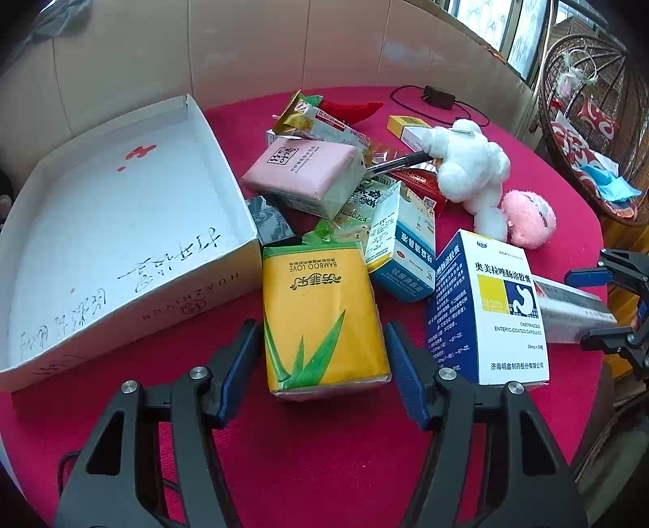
The breadth of the yellow tissue pack is about 5 centimetres.
From the viewpoint of this photo, the round table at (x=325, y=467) is 9 centimetres away.
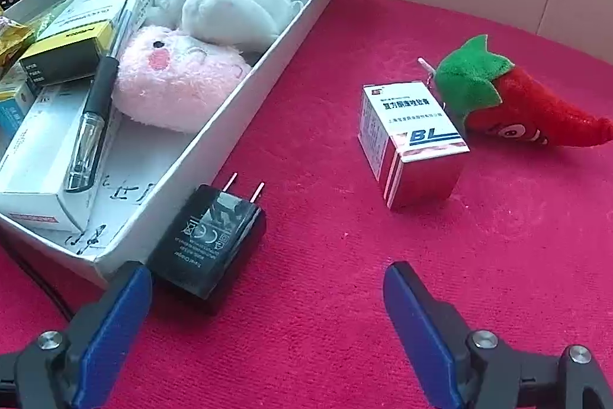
The breadth of the black charger is about 3 centimetres.
From the viewpoint of this photo, the pen is 15 centimetres away.
